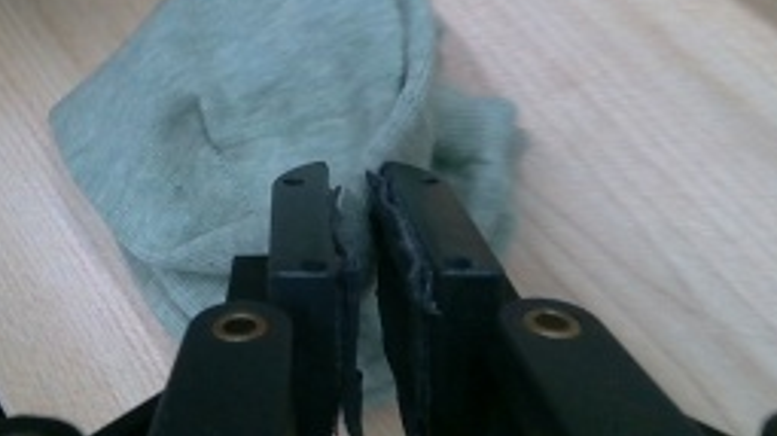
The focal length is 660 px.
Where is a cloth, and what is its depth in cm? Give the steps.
Location: (269, 77)
Opposite edges: (124, 243), (435, 56)
Size in pixels = sqrt((435 - 124)^2 + (243 - 56)^2) = 363 px
True size: about 6.1 cm
Depth = focal length * true size / size in pixels = 660 * 6.1 / 363 = 11.1 cm
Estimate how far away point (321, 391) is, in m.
0.067
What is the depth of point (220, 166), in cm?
11.4
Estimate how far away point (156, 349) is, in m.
0.140
